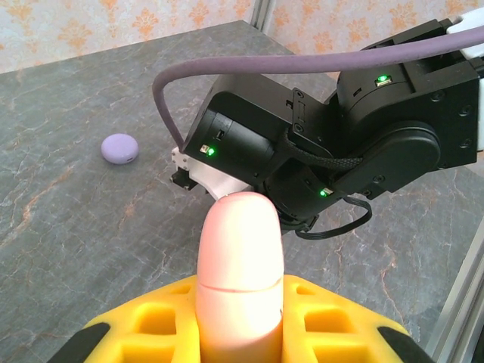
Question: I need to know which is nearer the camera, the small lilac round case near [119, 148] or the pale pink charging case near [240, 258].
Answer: the pale pink charging case

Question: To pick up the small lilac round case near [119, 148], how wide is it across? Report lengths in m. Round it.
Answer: 0.05 meters

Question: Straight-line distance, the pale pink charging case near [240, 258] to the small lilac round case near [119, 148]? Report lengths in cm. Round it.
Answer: 39 centimeters

